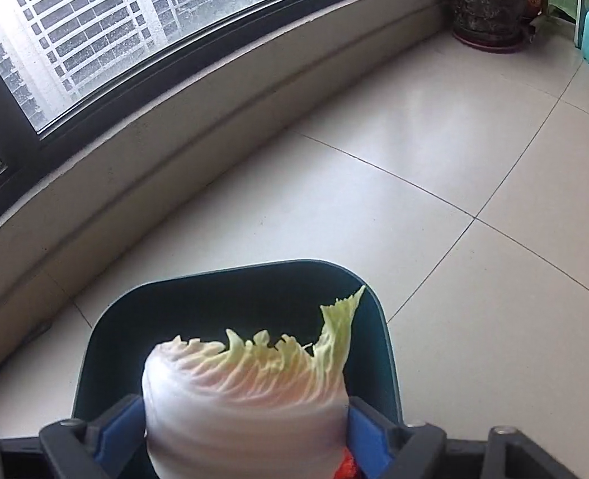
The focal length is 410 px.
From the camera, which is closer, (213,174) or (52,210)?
(52,210)

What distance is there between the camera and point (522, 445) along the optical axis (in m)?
0.08

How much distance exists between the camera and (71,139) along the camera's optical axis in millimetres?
625

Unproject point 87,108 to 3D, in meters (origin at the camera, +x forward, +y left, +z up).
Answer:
(0.629, 0.344, 0.237)

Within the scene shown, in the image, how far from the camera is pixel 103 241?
0.70 meters

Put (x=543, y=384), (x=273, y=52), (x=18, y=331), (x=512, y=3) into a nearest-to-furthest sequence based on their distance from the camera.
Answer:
(x=543, y=384) < (x=18, y=331) < (x=273, y=52) < (x=512, y=3)

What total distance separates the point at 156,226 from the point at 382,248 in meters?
0.43

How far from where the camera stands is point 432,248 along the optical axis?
0.67m

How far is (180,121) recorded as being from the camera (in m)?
0.73

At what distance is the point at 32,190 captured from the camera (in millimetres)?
585

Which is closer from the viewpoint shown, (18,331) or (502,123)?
(18,331)

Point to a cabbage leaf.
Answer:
(242, 411)

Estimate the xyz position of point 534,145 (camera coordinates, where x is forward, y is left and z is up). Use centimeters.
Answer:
(80.7, -53.8, 22.7)

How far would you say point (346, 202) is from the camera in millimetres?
764

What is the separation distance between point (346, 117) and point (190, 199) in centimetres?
40.6

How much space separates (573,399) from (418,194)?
44.8cm

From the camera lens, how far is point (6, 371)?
63.1 centimetres

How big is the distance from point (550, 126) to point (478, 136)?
21.9 cm
